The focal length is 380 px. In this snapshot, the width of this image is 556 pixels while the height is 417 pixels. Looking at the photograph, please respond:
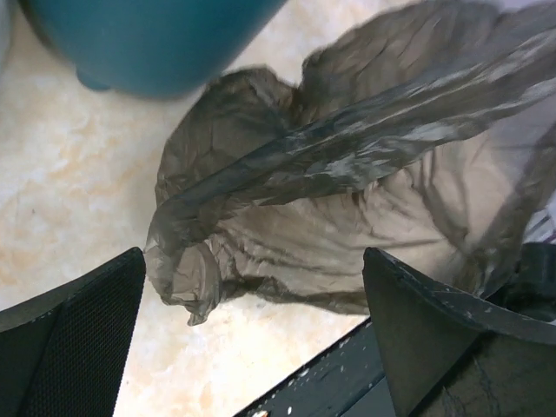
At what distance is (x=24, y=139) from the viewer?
312 mm

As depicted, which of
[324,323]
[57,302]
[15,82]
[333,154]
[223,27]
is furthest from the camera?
[324,323]

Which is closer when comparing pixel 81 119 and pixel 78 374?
pixel 78 374

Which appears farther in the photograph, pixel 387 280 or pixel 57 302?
pixel 387 280

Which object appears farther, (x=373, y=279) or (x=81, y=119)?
(x=81, y=119)

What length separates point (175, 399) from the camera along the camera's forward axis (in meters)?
0.33

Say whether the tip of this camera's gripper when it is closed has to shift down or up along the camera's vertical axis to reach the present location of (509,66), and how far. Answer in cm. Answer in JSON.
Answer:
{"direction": "up", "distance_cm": 7.6}

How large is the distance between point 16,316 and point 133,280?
5.2 centimetres

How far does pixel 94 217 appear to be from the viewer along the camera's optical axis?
32.8 cm

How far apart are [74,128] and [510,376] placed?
1.208 feet

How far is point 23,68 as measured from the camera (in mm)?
324

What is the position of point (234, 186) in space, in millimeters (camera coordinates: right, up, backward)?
(-20, 10, -170)

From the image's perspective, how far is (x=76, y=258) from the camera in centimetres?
31.3

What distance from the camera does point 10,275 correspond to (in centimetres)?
28.6

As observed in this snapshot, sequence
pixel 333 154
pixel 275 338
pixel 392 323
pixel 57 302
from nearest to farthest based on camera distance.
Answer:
1. pixel 57 302
2. pixel 392 323
3. pixel 333 154
4. pixel 275 338

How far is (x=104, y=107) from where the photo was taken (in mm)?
354

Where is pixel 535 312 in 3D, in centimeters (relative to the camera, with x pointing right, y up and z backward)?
(28.7, -11.6, -43.5)

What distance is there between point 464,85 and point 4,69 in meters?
0.36

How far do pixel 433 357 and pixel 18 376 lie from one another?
0.09m

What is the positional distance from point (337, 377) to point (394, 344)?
336 mm

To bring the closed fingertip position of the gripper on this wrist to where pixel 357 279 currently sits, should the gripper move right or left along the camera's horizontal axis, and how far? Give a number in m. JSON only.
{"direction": "right", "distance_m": 0.071}

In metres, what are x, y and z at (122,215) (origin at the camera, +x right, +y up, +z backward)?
(-0.145, -0.006, -0.342)

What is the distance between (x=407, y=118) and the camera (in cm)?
15.8

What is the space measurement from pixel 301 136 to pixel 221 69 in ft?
0.73

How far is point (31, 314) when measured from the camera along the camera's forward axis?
78 millimetres

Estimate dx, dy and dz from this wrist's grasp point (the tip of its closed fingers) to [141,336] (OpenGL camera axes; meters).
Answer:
(-0.112, -0.095, -0.178)

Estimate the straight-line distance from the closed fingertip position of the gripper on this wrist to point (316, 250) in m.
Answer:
0.14
